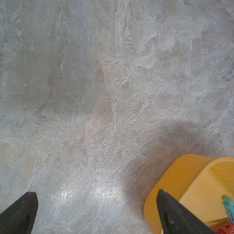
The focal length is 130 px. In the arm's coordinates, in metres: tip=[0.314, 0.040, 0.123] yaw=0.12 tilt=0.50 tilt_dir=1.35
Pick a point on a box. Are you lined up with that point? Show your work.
Box: pixel (179, 172)
Spot straight below the gripper: (85, 156)
Error right in the picture ≈ 0.135 m
Error up in the picture ≈ -0.020 m
Picture right, in the arm's axes = (cos(yaw), sin(yaw)) = (cos(0.12), sin(0.12)) = (0.993, 0.120)
Picture up, in the arm's axes = (-sin(yaw), cos(yaw)) = (-0.120, 0.993)
Move = error right × picture right + error up × picture up = 0.135 × (0.993, 0.120) + (-0.020) × (-0.120, 0.993) = (0.136, -0.004) m
Target = tip + move = (0.314, 0.040) + (0.136, -0.004) = (0.450, 0.036) m
Length of the move = √(0.136² + (-0.004)²) = 0.136 m
Lined up (within 0.02 m)? 0.136 ≥ 0.02, so no
